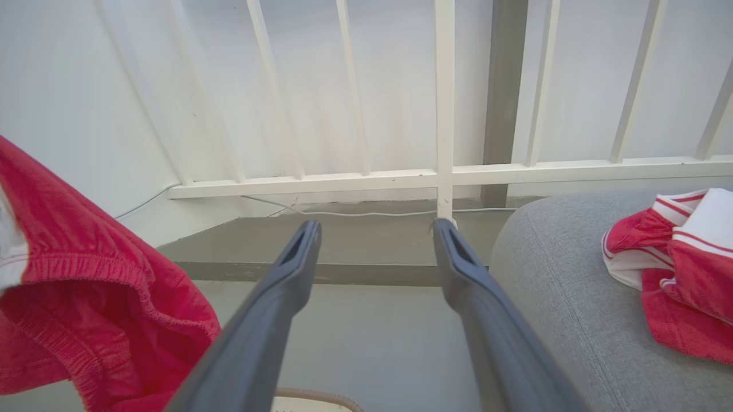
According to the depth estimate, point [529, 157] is sixty-six centimetres from the camera.
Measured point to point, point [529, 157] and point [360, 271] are fifty centimetres apart.
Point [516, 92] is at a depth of seventy-six centimetres.
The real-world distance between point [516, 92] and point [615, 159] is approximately twenty-nine centimetres.
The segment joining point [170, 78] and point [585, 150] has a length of one hundred twenty-four centimetres.
